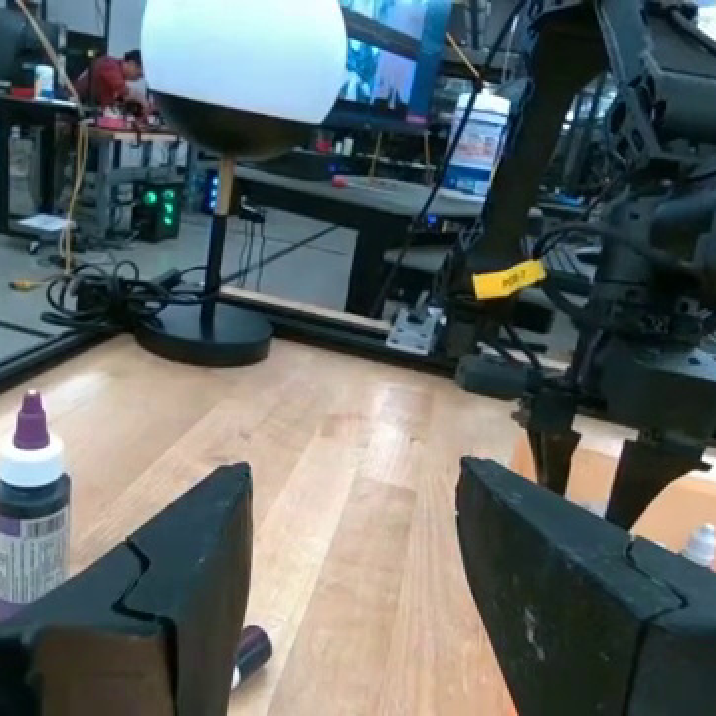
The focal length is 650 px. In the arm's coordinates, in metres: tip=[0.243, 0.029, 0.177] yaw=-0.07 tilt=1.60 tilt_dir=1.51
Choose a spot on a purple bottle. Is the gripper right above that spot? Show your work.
Purple bottle: pixel (30, 490)
Where the gripper would land: below the picture
Error right in the picture ≈ -0.108 m
Error up in the picture ≈ 0.148 m
Picture right, in the arm's axes = (cos(yaw), sin(yaw)) = (cos(-0.07), sin(-0.07)) = (0.998, -0.070)
Picture up, in the arm's axes = (-sin(yaw), cos(yaw)) = (0.070, 0.998)
Move = error right * picture right + error up * picture up = -0.108 * (0.998, -0.070) + 0.148 * (0.070, 0.998) = (-0.097, 0.155) m
New position = tip + move = (0.243, 0.029) + (-0.097, 0.155) = (0.146, 0.184) m
Length of the move = sqrt((-0.097)^2 + 0.155^2) = 0.183 m
Lined up (within 0.02 m)? 0.183 >= 0.02, so no
